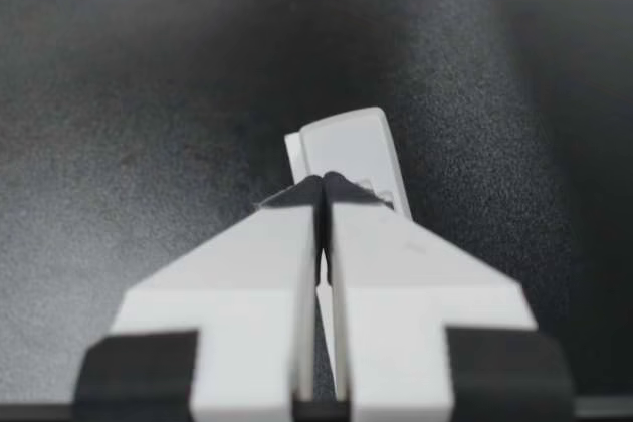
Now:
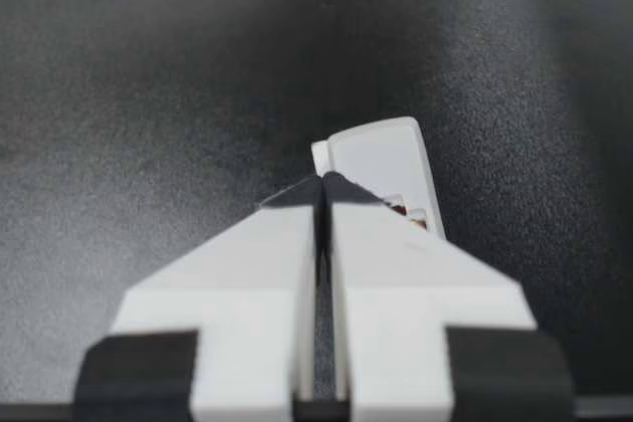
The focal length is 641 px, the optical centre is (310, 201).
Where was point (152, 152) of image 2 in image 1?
[133, 147]
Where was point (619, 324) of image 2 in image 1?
[573, 293]
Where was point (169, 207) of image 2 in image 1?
[150, 198]
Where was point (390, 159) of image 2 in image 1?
[358, 146]
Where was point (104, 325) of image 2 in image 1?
[91, 312]
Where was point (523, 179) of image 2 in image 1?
[483, 163]
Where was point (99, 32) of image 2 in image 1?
[80, 35]
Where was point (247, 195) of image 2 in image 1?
[225, 185]
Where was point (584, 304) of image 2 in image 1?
[540, 276]
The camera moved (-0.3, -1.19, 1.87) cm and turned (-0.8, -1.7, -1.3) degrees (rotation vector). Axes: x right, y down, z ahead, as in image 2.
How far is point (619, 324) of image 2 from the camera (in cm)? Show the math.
Same point in image 1: (573, 293)
Lens distortion: small
With the camera's turn undone = (573, 293) rotated by (0.8, 1.7, 1.3) degrees = (593, 291)
Shift in y = 291 − 324 = -33 px
Pixels from centre = 291 − 201 = 90 px
Depth = (focal length × move down − pixels from centre × move ahead) ÷ shift = (641 × (-1.19) − 90 × 1.87) ÷ (-33) = (-762.79 − 168.3) ÷ (-33) = -931.09 ÷ (-33) = 28.2 cm
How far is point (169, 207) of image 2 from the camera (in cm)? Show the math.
Same point in image 1: (150, 198)
Lens distortion: small
With the camera's turn undone = (150, 198) rotated by (0.8, 1.7, 1.3) degrees = (170, 186)
Shift in y = 186 − 207 = -21 px
Pixels from centre = 186 − 201 = -15 px
Depth = (focal length × move down − pixels from centre × move ahead) ÷ shift = (641 × (-1.19) − (-15) × 1.87) ÷ (-21) = (-762.79 − (-28.05)) ÷ (-21) = -734.74 ÷ (-21) = 35.0 cm
